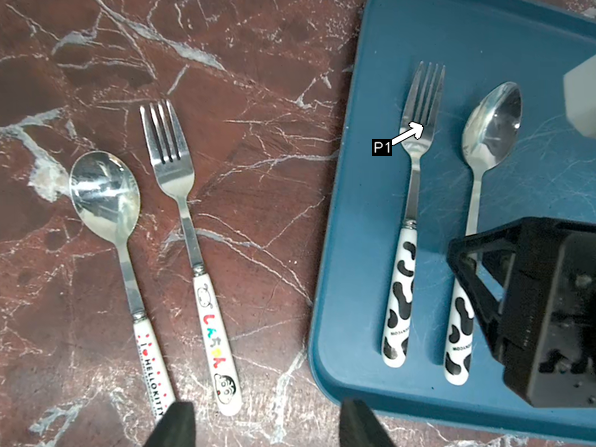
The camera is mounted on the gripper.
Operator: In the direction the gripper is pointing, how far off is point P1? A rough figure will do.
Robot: ~7 inches
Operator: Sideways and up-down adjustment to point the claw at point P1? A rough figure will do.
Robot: 4 inches to the right, then 1 inch up
